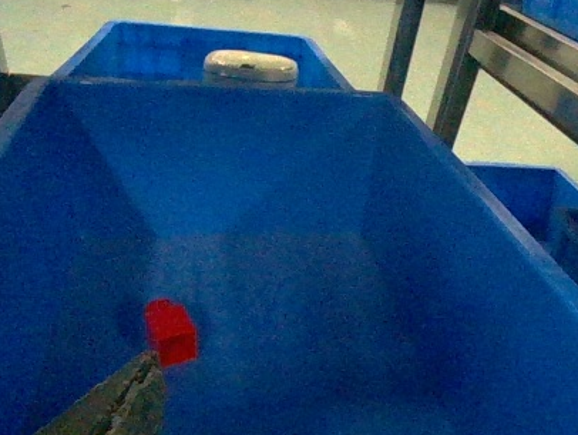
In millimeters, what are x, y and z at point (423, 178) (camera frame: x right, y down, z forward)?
(122, -34, 508)

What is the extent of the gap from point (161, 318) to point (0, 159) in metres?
0.166

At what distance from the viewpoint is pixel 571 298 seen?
305mm

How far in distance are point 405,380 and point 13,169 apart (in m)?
0.344

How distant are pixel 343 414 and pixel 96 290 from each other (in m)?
0.263

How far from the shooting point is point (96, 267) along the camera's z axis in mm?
583

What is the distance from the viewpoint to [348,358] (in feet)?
1.635

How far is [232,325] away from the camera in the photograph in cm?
52.5

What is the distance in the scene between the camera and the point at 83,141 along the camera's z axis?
58.3 centimetres

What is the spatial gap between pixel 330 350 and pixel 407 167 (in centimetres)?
18.8

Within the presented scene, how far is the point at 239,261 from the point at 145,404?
524 millimetres

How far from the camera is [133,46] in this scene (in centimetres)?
96.9

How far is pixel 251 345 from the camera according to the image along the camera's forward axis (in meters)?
0.506

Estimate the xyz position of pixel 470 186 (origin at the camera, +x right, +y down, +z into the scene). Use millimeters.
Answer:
(138, -24, 425)

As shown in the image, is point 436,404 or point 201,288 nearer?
point 436,404

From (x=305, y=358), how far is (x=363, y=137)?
10.09 inches

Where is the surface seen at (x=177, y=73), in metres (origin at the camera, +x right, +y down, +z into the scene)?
(-0.185, -0.241, 1.001)

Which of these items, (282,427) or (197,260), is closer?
(282,427)

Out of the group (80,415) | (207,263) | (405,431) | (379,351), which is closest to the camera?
(80,415)

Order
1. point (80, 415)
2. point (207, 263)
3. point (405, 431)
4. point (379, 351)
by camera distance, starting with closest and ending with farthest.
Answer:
point (80, 415) < point (405, 431) < point (379, 351) < point (207, 263)

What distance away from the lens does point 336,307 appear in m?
0.562

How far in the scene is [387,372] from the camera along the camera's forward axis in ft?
1.588

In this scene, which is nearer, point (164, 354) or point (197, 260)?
point (164, 354)
